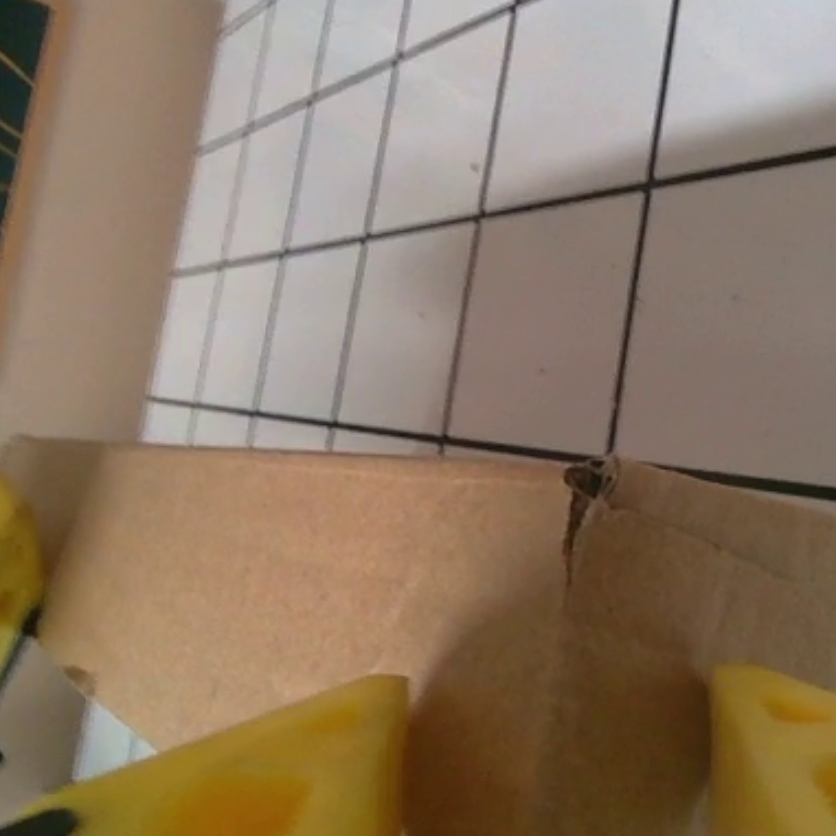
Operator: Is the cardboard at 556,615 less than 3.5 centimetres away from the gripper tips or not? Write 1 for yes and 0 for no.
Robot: 1
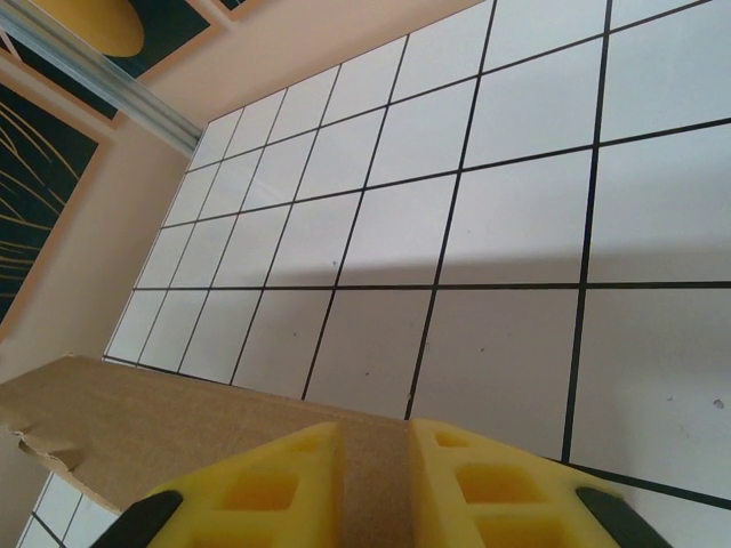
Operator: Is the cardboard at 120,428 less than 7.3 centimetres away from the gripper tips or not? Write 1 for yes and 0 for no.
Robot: 0
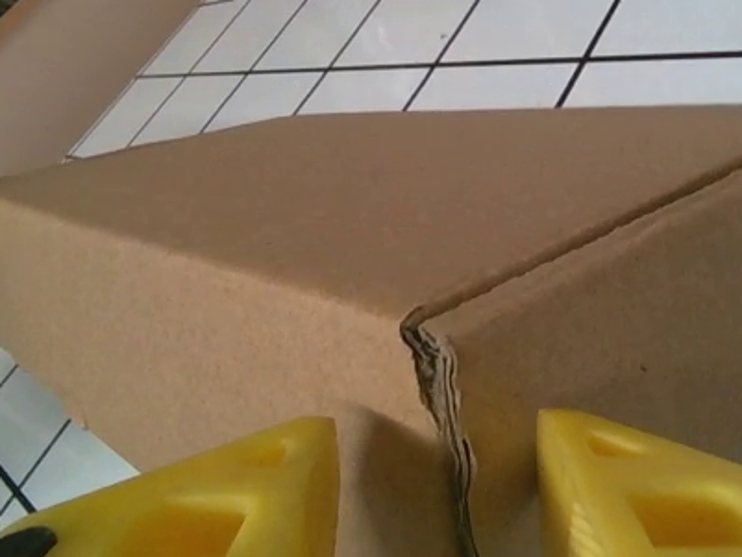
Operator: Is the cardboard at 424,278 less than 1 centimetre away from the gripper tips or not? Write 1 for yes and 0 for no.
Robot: 0
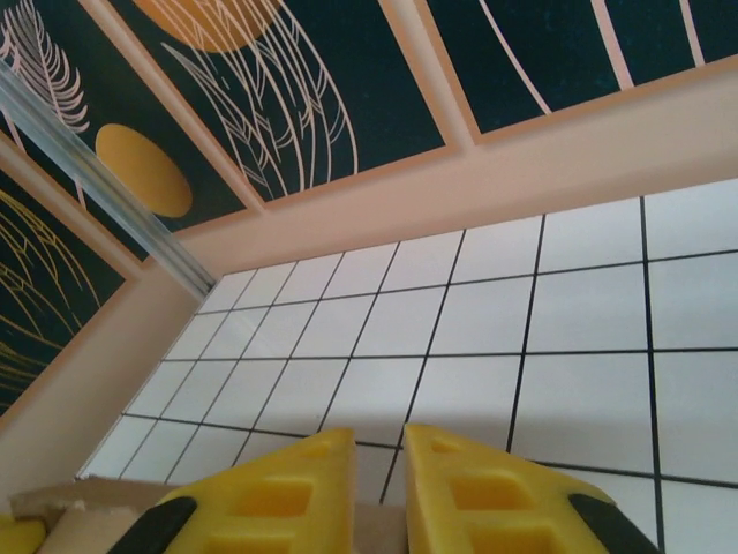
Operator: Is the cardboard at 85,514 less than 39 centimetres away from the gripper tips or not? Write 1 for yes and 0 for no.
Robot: 1
